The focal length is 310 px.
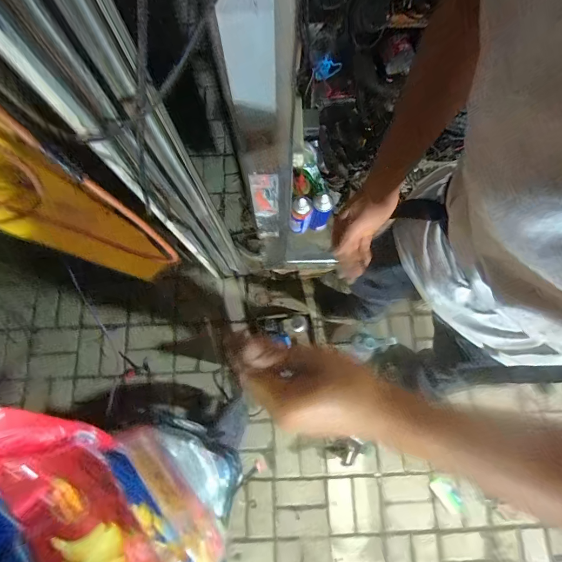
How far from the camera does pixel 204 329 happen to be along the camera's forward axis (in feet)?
4.131

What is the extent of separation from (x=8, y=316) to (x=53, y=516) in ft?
4.365

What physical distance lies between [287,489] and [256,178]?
114.1cm

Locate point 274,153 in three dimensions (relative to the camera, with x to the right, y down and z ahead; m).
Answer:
(-0.009, -0.191, 0.467)

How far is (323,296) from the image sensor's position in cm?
128.7

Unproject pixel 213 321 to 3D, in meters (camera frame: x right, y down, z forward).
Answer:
(-0.272, 0.163, 1.261)

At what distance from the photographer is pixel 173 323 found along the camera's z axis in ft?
4.141

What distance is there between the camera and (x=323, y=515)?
1136 millimetres

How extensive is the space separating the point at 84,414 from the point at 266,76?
1.285m

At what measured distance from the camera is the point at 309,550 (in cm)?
108.9

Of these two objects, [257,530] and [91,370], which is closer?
[257,530]

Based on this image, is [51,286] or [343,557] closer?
[343,557]

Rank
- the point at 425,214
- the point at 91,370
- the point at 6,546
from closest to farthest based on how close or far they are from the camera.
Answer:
1. the point at 6,546
2. the point at 425,214
3. the point at 91,370

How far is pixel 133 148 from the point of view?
1.182 feet

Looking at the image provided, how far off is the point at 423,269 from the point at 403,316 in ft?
2.627

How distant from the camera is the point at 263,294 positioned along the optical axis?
1285 millimetres

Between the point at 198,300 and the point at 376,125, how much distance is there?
2.931 feet

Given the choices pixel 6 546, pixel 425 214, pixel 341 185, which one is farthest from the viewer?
pixel 341 185

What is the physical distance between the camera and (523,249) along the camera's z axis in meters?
0.242

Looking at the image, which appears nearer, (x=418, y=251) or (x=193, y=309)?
(x=418, y=251)

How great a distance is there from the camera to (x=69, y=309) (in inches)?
50.82

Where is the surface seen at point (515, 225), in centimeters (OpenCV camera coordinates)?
(17.7, -4.2, 23.5)

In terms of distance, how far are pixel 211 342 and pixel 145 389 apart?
30.1 cm
